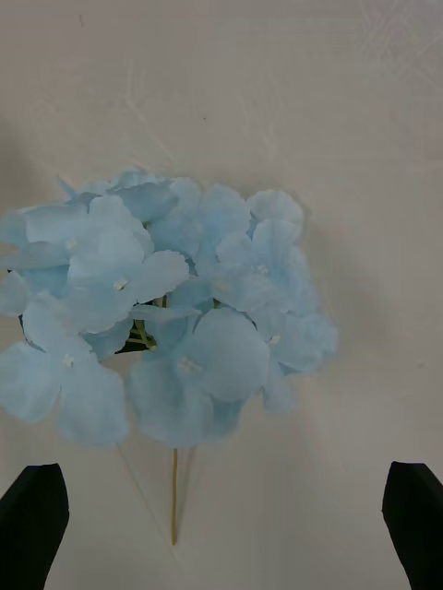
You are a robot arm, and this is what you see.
camera depth of the soft blue flower at pixel (166, 313) (inches)	5.4
depth to point (161, 555) (inches)	12.0
farthest of point (387, 549) and point (224, 79)	point (387, 549)
point (60, 379) distance from lens (inches)	5.6
distance from camera to point (388, 237) (inches)	7.3
the soft blue flower at pixel (166, 313) → point (161, 555) length (inches)	10.7
point (254, 383) distance to camera (inches)	5.4
